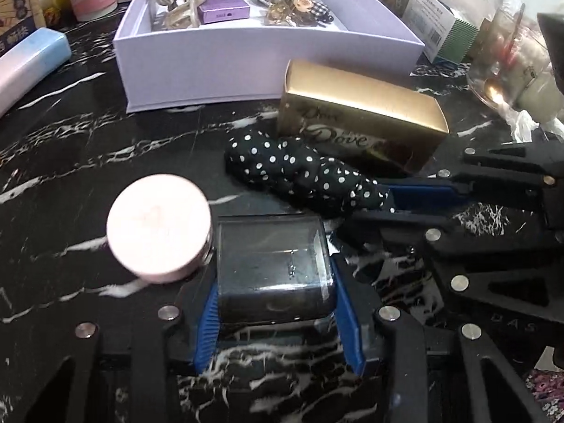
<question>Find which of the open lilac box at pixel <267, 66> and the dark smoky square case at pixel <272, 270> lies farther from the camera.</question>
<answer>The open lilac box.</answer>
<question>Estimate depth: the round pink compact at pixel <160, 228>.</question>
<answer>0.119 m.</answer>
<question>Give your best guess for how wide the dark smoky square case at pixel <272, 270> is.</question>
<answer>0.042 m.</answer>
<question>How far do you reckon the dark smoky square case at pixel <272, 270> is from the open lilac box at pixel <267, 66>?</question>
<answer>0.136 m.</answer>
